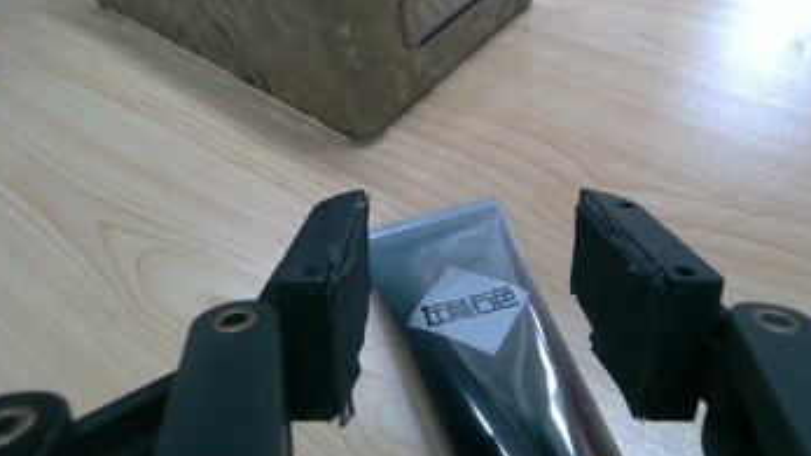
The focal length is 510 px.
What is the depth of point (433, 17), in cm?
22.7
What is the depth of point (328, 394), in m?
0.074
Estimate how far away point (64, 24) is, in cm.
33.2
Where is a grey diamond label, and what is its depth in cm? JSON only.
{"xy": [468, 307], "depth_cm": 15.4}
